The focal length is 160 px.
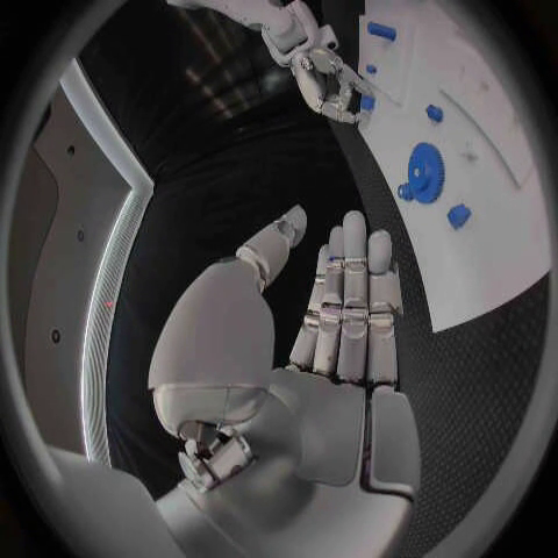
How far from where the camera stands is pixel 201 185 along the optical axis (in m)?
1.184

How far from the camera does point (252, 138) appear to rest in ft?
4.058

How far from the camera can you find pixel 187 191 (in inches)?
47.95

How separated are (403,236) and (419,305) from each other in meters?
0.089

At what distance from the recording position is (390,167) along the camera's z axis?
0.213m

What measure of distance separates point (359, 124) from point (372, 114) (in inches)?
2.91

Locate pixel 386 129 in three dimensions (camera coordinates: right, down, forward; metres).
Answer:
(0.179, -0.204, 0.191)

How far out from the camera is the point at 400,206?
20.0cm

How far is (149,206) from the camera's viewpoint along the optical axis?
4.416 ft

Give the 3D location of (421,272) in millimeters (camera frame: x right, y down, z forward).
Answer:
(188, -7, 166)

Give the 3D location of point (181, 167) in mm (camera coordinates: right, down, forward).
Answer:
(-1083, -968, 1374)

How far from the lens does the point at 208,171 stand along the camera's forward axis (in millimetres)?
1231

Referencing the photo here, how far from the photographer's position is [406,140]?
0.495 ft

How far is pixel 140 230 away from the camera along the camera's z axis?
47.55 inches
